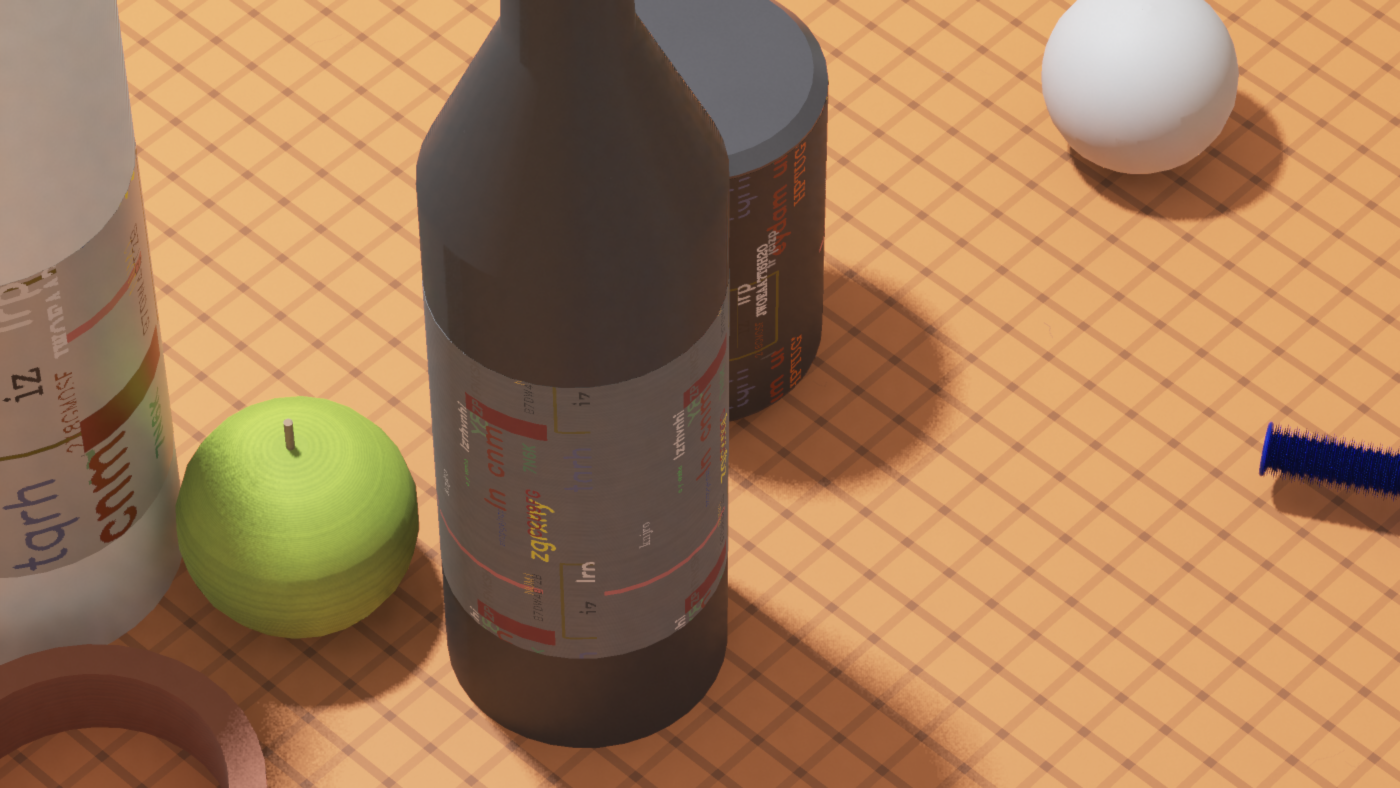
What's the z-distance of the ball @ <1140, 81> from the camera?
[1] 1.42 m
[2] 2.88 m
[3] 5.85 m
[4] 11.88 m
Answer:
1
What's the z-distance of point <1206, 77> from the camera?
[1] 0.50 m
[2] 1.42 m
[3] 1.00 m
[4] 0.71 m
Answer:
2
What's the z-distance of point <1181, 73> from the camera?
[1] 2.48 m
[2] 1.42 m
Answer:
2
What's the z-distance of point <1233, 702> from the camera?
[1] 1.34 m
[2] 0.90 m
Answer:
1
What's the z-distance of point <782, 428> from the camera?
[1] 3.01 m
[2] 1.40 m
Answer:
2
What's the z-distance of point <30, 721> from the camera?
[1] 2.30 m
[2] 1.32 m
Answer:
2
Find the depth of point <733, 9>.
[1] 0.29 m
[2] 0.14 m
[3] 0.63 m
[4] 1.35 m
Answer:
4
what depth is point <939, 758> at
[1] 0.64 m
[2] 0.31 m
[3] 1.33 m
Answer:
3
